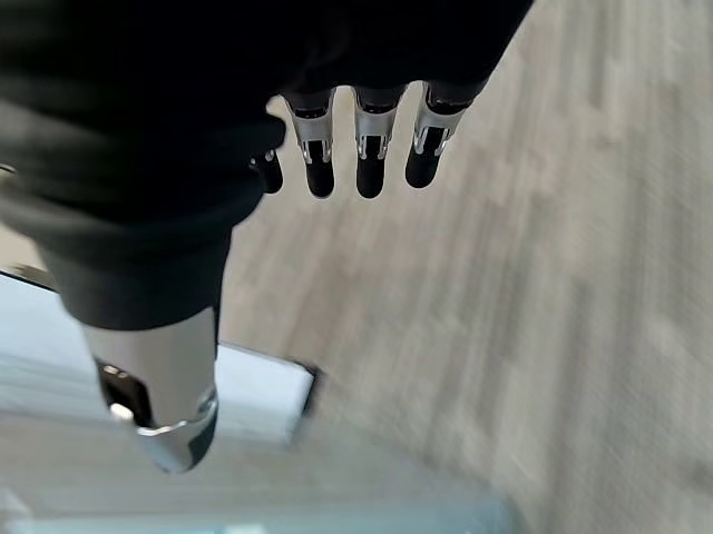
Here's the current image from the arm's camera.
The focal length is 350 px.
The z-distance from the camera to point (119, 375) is 6.7 centimetres.
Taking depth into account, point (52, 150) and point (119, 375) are 4.2 centimetres apart.
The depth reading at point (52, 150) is 4.3 centimetres.
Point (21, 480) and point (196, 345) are 24.2 centimetres apart.
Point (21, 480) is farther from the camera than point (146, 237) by 16.0 centimetres.
